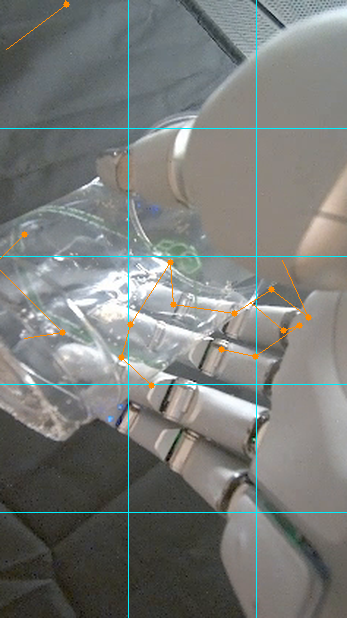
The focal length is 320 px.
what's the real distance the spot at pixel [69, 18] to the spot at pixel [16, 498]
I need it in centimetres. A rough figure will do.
~90cm.
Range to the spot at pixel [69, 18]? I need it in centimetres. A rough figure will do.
~75cm.
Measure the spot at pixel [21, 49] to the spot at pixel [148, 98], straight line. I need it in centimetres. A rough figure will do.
~24cm.
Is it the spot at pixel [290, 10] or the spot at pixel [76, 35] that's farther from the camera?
The spot at pixel [290, 10].
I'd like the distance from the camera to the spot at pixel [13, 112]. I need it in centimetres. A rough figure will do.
~64cm.
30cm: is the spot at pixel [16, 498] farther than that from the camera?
Yep.
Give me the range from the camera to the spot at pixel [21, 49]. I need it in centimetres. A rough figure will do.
~70cm.
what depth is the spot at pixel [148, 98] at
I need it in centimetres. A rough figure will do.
~70cm.
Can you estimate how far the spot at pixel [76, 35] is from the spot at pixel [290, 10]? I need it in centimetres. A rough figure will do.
~112cm.
